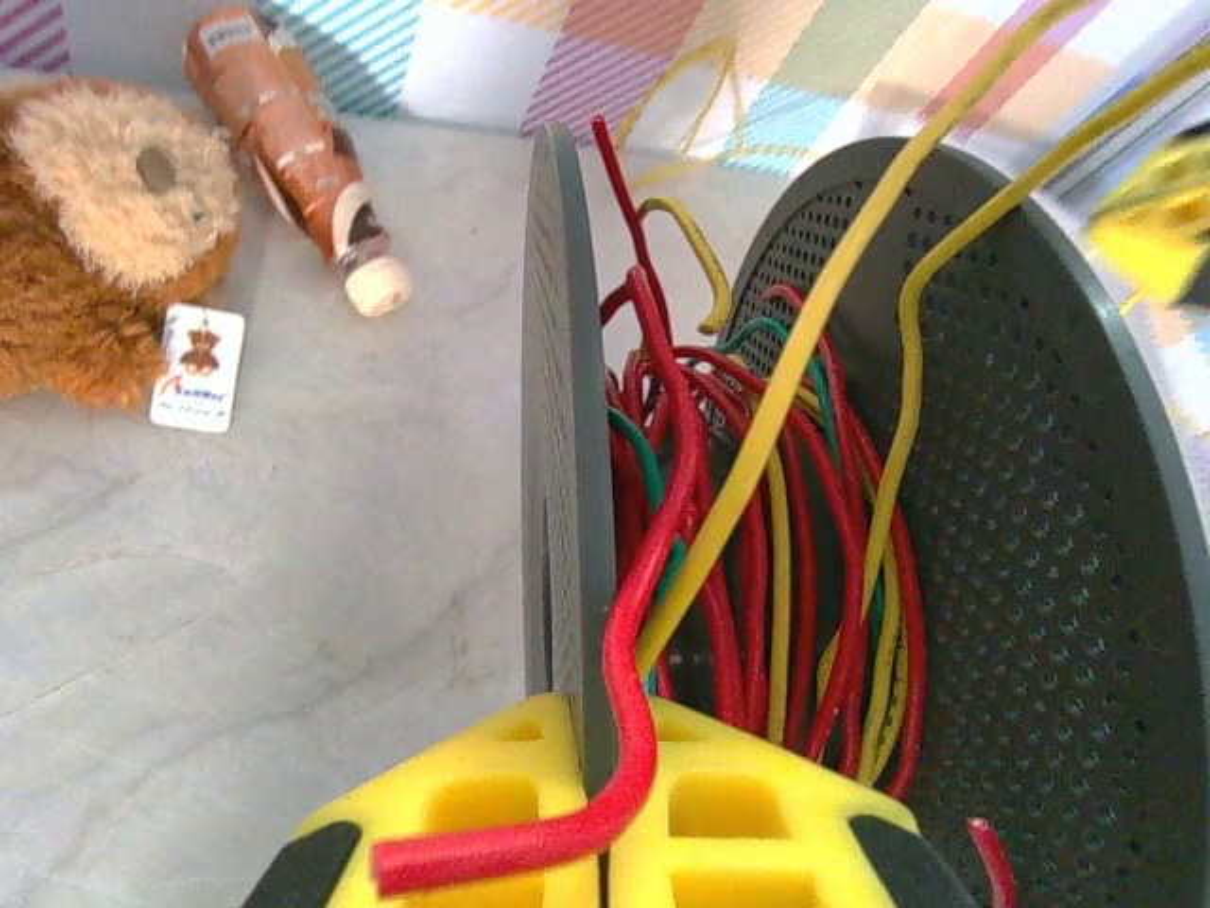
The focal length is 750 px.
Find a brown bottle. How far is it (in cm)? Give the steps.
Position in the image: (293, 142)
Endpoints: (263, 186), (343, 133)
Apparent size = √((343 - 263)² + (186 - 133)²) = 96 px
Physical size ≈ 5.0 cm
Depth = focal length × physical size / apparent size = 750 × 5.0 / 96 = 39.1 cm
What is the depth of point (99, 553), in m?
0.298
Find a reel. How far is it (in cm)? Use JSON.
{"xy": [1059, 570], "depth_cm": 12.1}
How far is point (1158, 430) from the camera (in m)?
0.105
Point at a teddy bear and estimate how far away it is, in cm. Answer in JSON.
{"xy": [95, 227], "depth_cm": 27.8}
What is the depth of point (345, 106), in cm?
46.5
